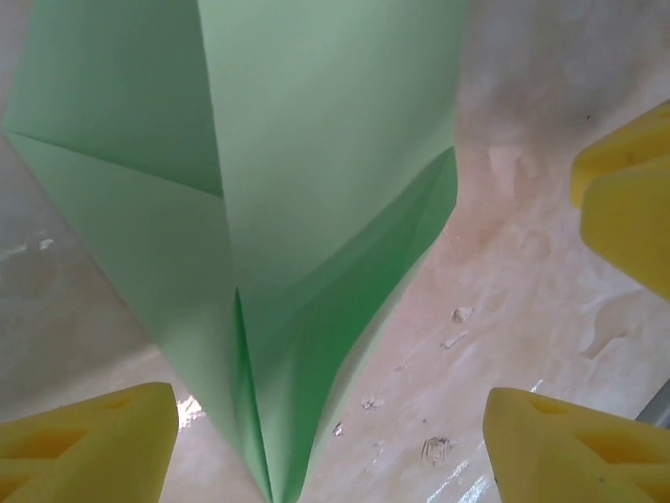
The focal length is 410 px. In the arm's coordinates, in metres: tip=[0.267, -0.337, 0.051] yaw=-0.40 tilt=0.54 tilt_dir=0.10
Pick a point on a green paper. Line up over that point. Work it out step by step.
Green paper: pixel (245, 156)
Where the gripper would land: (279, 350)
Offset right in the picture ≈ -0.009 m
Offset up in the picture ≈ 0.056 m
Picture right, in the arm's axes = (cos(yaw), sin(yaw)) = (cos(-0.40), sin(-0.40)) = (0.921, -0.389)
Picture up, in the arm's axes = (-sin(yaw), cos(yaw)) = (0.389, 0.921)
Move = offset right × picture right + offset up × picture up = -0.009 × (0.921, -0.389) + 0.056 × (0.389, 0.921) = (0.013, 0.055) m
New position = tip + move = (0.267, -0.337) + (0.013, 0.055) = (0.280, -0.282) m
Distance to move = √(0.013² + 0.055²) = 0.057 m
Already lined up (within 0.02 m)? 0.057 ≥ 0.02, so no
